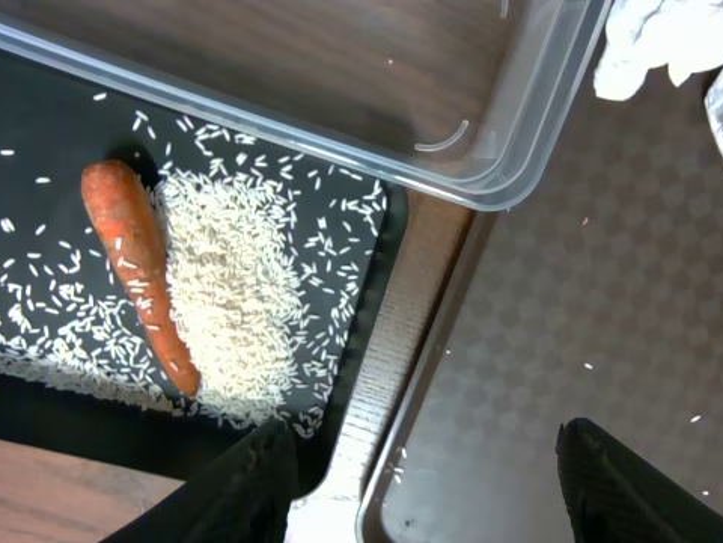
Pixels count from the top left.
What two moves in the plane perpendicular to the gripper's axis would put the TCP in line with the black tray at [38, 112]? 19.1 centimeters left / 3.8 centimeters up
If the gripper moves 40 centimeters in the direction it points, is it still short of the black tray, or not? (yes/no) no
